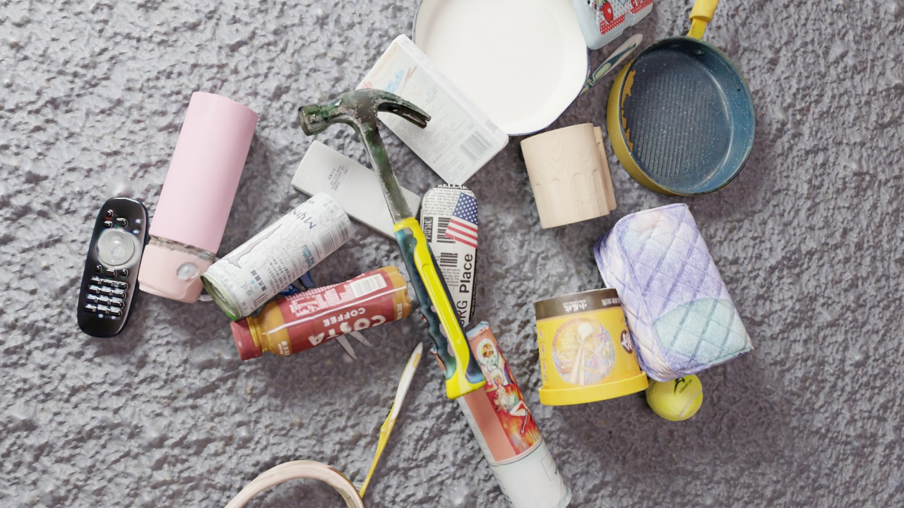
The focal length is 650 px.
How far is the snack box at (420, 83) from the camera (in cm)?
69.6
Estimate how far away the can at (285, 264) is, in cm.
63.7
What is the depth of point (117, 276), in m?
0.615
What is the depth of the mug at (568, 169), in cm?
75.2
